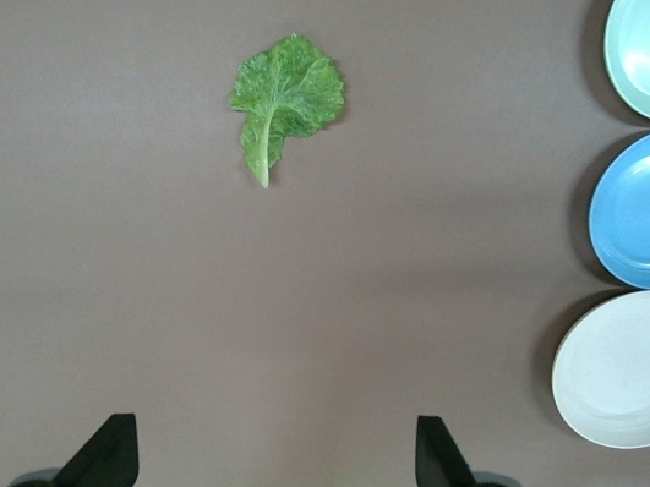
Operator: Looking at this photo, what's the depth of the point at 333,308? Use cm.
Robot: 62.2
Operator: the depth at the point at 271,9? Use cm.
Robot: 54.8
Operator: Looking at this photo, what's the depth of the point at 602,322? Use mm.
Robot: 621
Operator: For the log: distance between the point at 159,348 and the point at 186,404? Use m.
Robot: 0.090
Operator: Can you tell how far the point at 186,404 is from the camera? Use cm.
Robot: 64.6
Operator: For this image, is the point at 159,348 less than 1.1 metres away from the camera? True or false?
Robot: True
